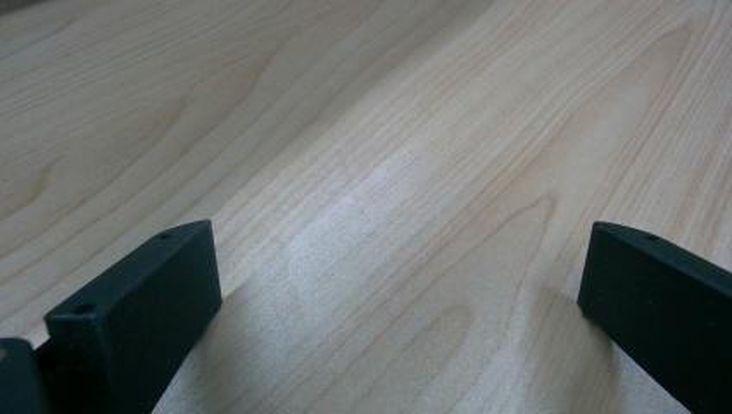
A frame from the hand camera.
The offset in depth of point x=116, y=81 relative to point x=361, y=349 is 7.6 cm.
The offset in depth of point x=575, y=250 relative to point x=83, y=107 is -4.3 cm.
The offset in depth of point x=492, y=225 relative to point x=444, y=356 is 2.8 cm.
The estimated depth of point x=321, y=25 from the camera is 23.4 cm.
